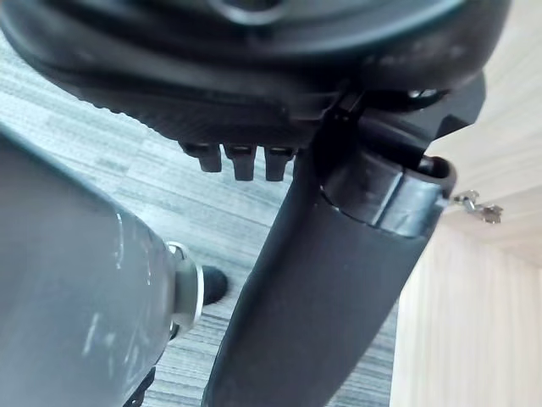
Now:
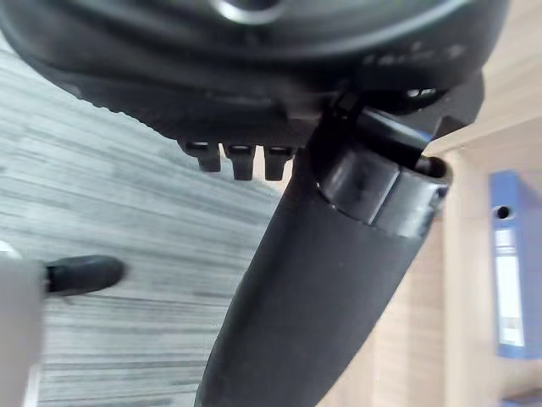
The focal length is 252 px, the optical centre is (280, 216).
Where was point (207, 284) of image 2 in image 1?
hidden
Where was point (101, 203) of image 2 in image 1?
[210, 209]
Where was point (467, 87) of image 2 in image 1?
on the gripper
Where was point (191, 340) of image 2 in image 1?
hidden
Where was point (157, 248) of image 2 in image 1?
hidden
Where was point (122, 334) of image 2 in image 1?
hidden
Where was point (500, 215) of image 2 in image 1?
out of view
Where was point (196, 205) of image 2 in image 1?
hidden
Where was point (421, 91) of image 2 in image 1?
on the gripper
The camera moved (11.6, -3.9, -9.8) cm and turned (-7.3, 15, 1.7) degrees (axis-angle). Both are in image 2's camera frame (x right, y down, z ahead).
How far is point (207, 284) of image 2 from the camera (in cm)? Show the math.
In image 1: hidden, so can't triangulate
Depth ≈ 61.0 cm
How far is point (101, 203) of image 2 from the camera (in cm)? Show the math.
In image 1: (210, 209)
Lens distortion: small
Corrected for the turn = (210, 209) rotated by (7.3, -15, -1.7) degrees = (129, 177)
Disparity in x = 129 - 101 = 28 px
Pixels from centre = 129 - 280 = -151 px
Depth = (focal length · move right - pixels from centre · move ahead) / disparity = (252 · 11.6 - (-151) · (-9.8)) / 28 = (2923.2 - 1479.8) / 28 = 1443.4 / 28 = 51.6 cm
